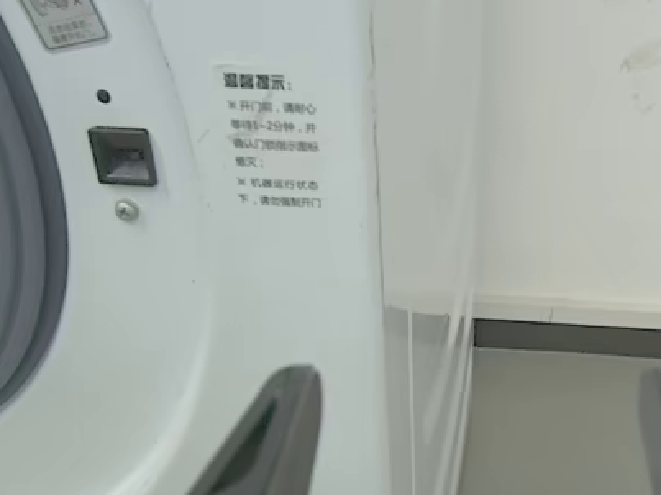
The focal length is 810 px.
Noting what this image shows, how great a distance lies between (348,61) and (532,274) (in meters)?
0.73

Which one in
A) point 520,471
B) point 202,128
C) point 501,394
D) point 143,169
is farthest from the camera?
point 501,394

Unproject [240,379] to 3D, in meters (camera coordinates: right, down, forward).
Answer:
(-0.037, 0.054, 0.343)

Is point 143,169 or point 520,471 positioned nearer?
point 143,169

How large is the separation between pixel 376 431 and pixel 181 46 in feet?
0.55

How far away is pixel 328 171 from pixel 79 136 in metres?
0.10

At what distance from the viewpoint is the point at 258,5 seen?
269 mm

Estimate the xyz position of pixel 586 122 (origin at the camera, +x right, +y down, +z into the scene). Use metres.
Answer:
(0.273, -0.137, 0.861)

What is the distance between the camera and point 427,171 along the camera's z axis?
41.9 cm

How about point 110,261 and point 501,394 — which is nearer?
point 110,261

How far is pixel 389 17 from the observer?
0.966ft

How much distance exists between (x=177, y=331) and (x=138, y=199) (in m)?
0.06

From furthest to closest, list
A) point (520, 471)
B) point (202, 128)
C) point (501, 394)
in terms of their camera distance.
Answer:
point (501, 394), point (520, 471), point (202, 128)

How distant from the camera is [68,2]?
0.31m

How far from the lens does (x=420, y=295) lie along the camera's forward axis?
419mm

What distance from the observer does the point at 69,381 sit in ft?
1.30

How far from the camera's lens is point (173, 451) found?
0.37 meters

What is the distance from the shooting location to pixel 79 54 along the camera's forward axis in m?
0.32

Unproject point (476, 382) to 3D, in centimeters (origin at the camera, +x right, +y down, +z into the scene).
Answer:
(17.4, 16.1, 95.9)

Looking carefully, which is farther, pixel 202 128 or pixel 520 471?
pixel 520 471

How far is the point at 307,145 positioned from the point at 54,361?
0.594ft

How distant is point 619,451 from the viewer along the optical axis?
82.3 centimetres

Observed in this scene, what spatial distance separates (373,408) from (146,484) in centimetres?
12.4
